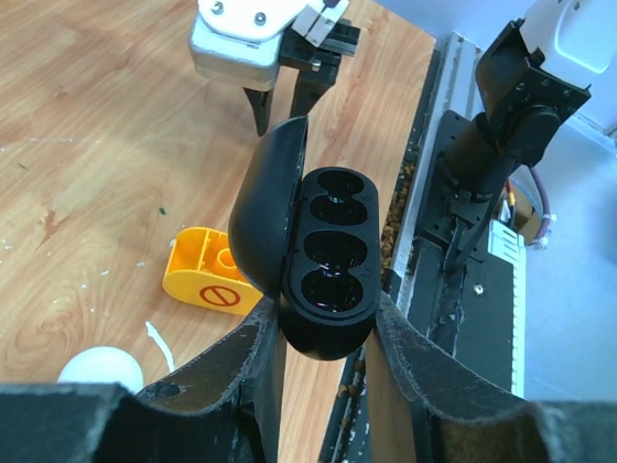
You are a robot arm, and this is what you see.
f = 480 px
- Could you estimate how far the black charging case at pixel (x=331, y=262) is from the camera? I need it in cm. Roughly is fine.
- 12 cm
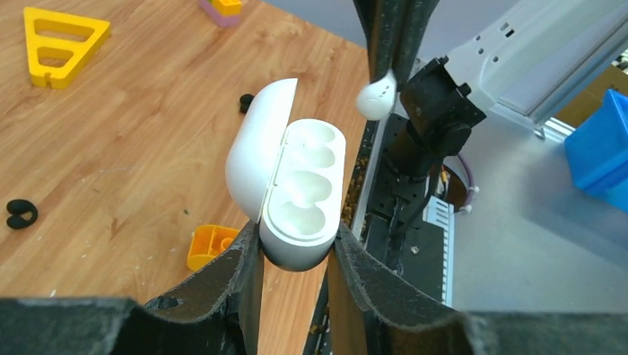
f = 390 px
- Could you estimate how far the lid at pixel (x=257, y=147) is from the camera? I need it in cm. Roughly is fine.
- 11 cm
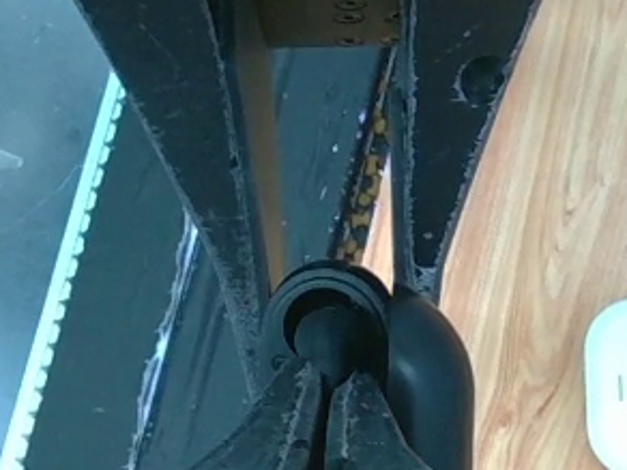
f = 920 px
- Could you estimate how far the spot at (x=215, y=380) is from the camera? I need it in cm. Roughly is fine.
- 40 cm
